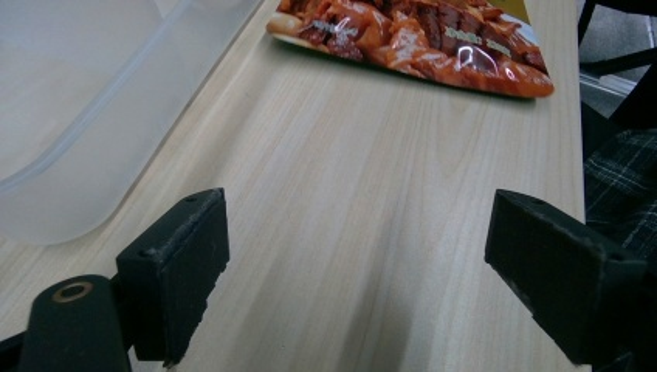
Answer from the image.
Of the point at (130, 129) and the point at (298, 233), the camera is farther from the point at (298, 233).
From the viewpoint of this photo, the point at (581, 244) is 6.6 centimetres away.
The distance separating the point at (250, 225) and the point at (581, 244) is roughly 10.9 centimetres.
